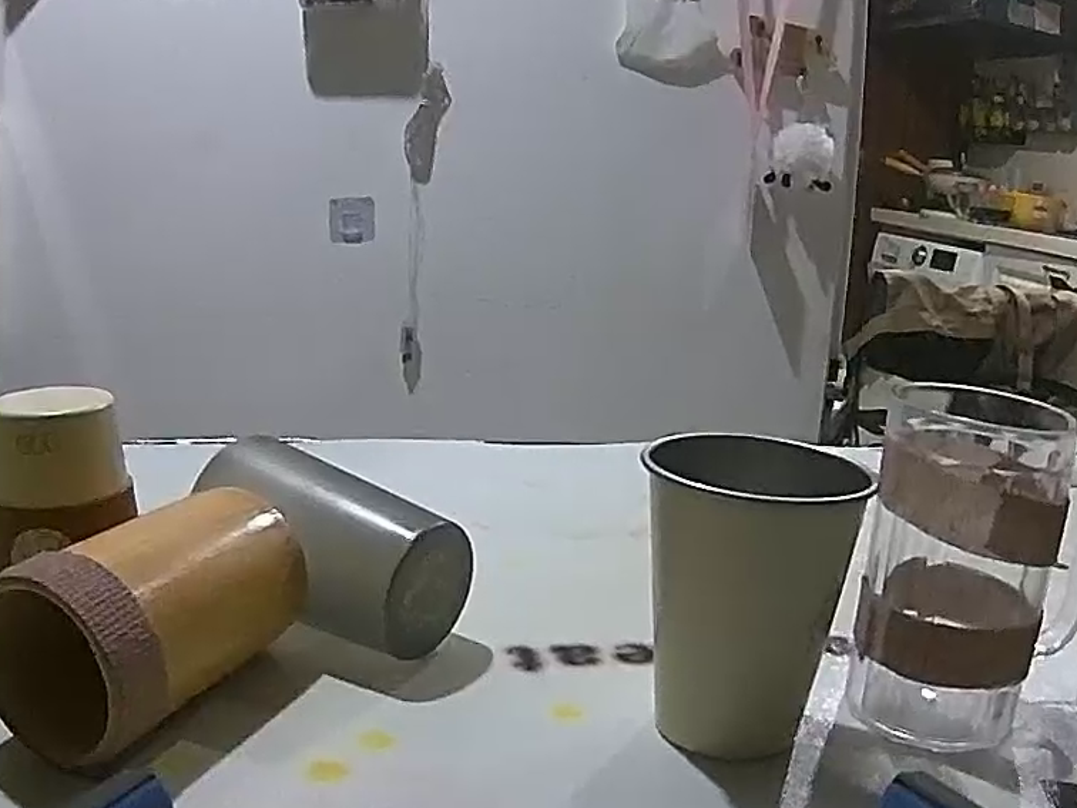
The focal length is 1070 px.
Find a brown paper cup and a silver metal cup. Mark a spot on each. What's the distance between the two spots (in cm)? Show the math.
Brown paper cup: at (51, 478), depth ≈ 37.8 cm
Silver metal cup: at (339, 542), depth ≈ 40.6 cm
Gap across the image ≈ 11.2 cm
Depth gap = 40.6 - 37.8 = 2.8 cm
Distance = √(gap across the image² + depth gap²) = √(11.2² + 2.8²) = 11.5 cm
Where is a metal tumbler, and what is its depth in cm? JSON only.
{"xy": [750, 592], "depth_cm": 33.6}
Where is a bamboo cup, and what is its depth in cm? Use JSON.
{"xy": [137, 620], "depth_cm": 31.7}
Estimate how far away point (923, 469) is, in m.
0.351
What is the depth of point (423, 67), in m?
1.184
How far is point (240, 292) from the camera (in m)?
1.239
